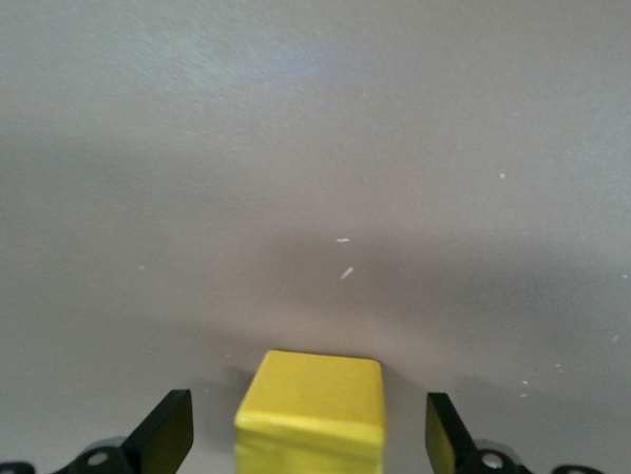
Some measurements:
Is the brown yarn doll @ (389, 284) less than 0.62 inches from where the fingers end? No brown yarn doll in view, so I can't say.
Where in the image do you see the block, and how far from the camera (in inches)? (309, 422), 5.3 inches
